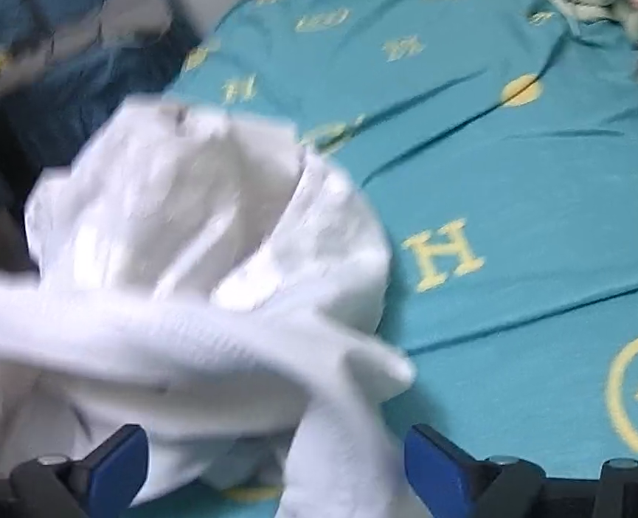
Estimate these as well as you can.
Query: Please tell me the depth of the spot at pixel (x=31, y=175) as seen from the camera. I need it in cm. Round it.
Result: About 88cm.
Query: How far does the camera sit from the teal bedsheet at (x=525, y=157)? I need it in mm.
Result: About 390mm.
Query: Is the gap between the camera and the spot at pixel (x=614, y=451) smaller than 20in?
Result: Yes.
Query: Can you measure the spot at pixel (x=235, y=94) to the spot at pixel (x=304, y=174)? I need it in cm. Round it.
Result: About 35cm.
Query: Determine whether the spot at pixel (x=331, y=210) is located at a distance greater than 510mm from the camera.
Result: No.
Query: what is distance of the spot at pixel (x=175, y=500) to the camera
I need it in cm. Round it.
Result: About 25cm.
